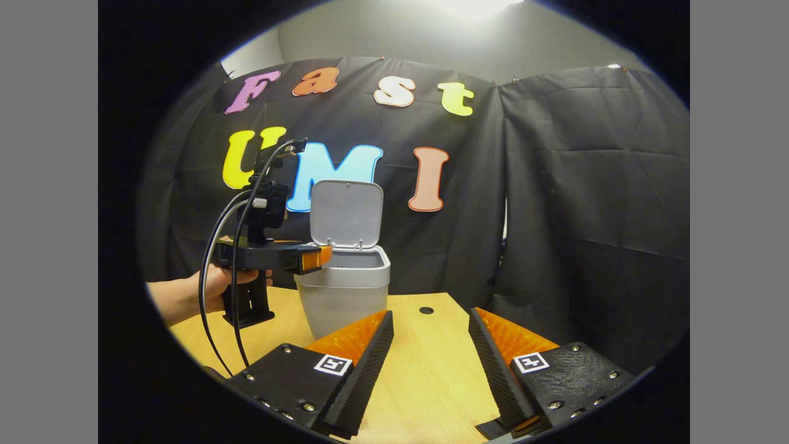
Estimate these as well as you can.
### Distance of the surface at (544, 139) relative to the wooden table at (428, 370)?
Around 0.951 m.

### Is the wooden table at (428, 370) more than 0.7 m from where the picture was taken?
no

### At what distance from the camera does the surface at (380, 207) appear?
Somewhere near 0.526 m.

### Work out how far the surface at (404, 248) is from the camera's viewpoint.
Its depth is about 0.823 m.

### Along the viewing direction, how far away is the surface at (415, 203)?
About 0.797 m.

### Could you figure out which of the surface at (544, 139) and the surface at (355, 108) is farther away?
The surface at (355, 108) is the more distant one.

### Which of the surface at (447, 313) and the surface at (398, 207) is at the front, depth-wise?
It's the surface at (447, 313).

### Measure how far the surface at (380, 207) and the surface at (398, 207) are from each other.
That's roughly 0.263 m.

